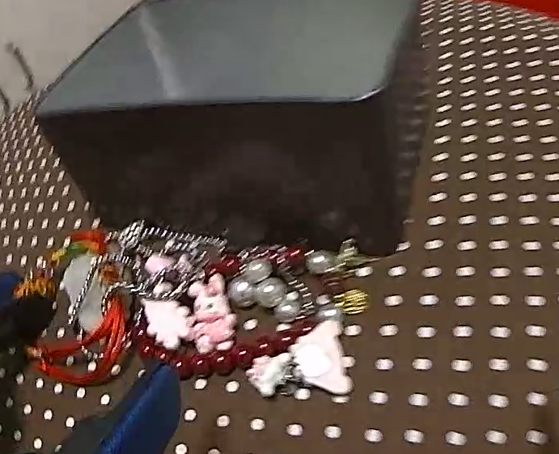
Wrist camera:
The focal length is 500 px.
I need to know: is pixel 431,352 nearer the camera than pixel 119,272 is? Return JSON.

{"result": true}

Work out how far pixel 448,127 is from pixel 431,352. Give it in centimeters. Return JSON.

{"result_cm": 11.2}

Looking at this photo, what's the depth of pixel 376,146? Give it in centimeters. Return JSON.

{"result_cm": 14.4}

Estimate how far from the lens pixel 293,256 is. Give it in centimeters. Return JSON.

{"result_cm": 17.9}

